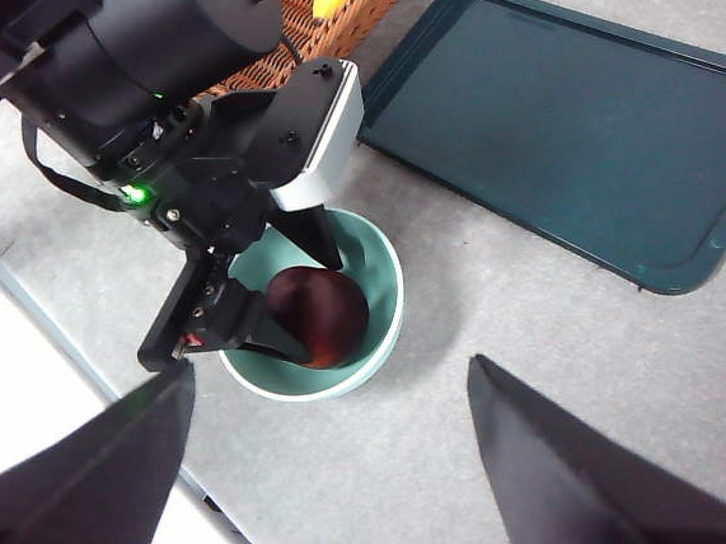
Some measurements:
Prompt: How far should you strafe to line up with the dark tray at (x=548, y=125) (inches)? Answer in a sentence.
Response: To line the gripper up with the dark tray at (x=548, y=125), it needs to move 5.9 in to the right.

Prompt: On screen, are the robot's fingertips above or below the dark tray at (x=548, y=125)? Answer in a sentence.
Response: In the photo, the robot's fingertips are below the dark tray at (x=548, y=125).

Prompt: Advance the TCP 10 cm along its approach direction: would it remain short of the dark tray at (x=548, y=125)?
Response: Yes.

